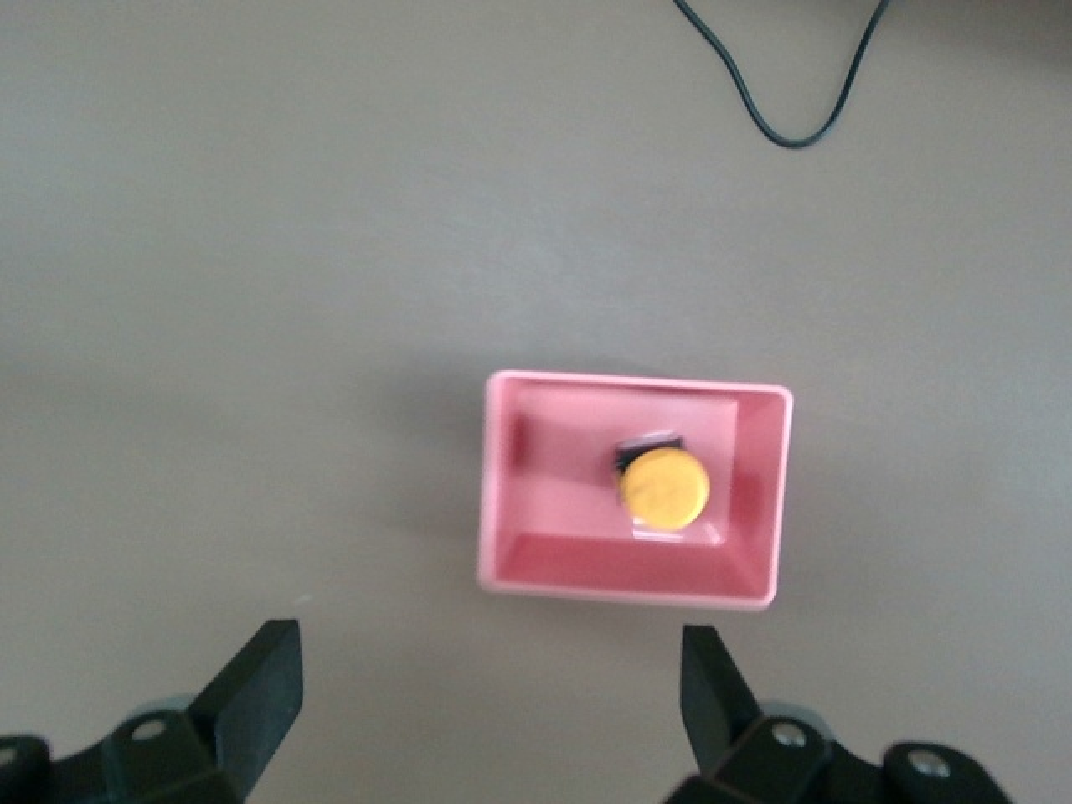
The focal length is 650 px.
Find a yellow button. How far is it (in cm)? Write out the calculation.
Pixel: (664, 484)
Edge pixels: (629, 466), (702, 508)
Size in pixels = √((702 − 629)² + (508 − 466)²) = 84 px
True size ≈ 3.9 cm
Depth = focal length × true size / size in pixels = 650 × 3.9 / 84 = 30.2 cm
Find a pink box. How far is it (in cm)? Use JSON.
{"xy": [560, 536], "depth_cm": 38.9}
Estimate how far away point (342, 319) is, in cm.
38.8
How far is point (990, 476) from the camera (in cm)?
37.5
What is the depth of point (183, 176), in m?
0.386
